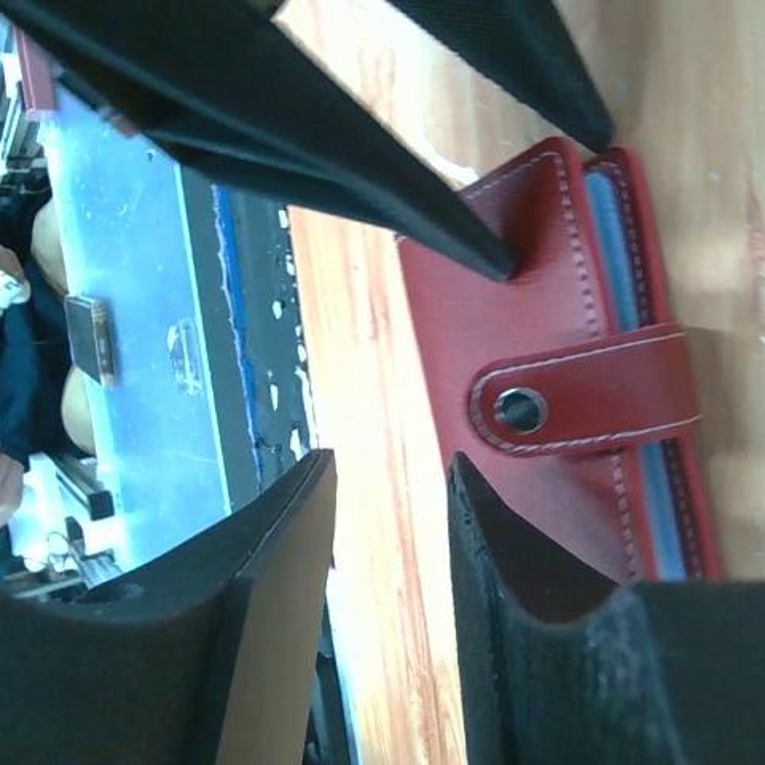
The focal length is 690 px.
What is the fingertip distance to the card holder at pixel (529, 402)? Roughly is fine. Don't use digits.
Answer:
Four centimetres.
